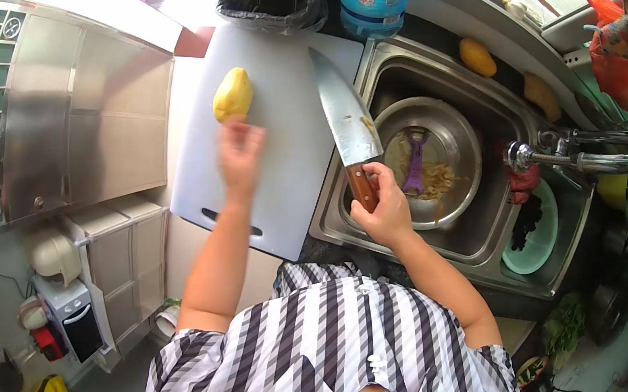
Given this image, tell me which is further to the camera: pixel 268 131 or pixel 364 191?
pixel 268 131

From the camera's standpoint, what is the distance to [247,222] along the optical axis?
1.192 ft

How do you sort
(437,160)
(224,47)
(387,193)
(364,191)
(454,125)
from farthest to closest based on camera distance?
(437,160) → (454,125) → (224,47) → (364,191) → (387,193)

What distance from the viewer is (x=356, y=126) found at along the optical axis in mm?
399

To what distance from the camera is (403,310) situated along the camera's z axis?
0.807 ft

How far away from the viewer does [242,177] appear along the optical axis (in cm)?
34.2

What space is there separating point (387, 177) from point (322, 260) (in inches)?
8.85

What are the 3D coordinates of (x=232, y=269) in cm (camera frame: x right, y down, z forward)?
(-11.7, 10.6, 33.4)

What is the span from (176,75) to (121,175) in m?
0.72

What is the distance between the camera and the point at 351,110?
402mm

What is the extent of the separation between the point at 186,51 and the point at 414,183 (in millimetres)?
1514

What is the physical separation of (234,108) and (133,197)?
3.917ft

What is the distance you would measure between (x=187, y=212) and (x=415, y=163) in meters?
0.58

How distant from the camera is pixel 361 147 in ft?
1.30

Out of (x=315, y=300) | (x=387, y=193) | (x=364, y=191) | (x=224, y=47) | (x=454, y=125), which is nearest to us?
(x=315, y=300)

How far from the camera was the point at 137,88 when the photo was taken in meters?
1.04

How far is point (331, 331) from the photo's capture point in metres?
0.21

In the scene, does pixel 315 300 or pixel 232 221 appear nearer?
pixel 315 300

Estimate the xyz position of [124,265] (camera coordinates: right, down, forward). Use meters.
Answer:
(-1.058, 0.390, 1.046)

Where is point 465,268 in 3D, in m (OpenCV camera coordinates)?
(0.363, 0.169, 0.490)

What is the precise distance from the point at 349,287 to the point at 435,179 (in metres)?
0.50

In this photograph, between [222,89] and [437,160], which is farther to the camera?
[437,160]

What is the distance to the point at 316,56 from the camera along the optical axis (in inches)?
16.10
